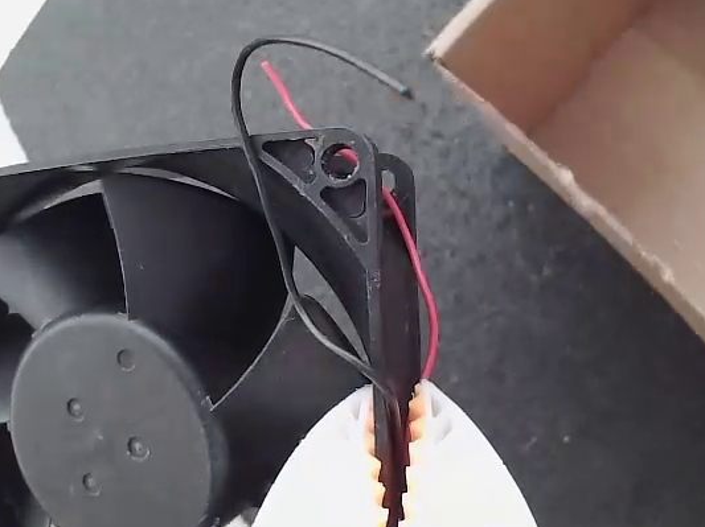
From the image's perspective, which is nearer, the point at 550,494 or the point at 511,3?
the point at 511,3

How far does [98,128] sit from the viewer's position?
0.409 m

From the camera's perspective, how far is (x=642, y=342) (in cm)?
25.0

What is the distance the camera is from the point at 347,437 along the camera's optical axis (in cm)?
13.2

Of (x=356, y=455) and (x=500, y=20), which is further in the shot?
(x=500, y=20)

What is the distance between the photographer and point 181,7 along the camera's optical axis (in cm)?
39.6

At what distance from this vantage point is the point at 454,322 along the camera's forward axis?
0.286m

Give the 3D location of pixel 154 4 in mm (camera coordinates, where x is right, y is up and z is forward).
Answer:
(-125, 162, 410)

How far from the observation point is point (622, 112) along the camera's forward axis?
26.7cm

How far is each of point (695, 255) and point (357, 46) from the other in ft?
0.595

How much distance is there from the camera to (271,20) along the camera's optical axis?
36.0 centimetres

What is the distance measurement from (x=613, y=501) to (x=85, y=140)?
353 millimetres

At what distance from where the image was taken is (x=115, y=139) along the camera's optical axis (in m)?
0.400

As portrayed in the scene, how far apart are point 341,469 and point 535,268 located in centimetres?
17.2

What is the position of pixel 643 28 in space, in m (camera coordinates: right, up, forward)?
(0.119, 0.099, 0.267)

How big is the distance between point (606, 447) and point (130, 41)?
0.351 m

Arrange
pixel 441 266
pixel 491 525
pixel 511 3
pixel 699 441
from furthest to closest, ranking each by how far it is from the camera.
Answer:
pixel 441 266 > pixel 699 441 > pixel 511 3 > pixel 491 525
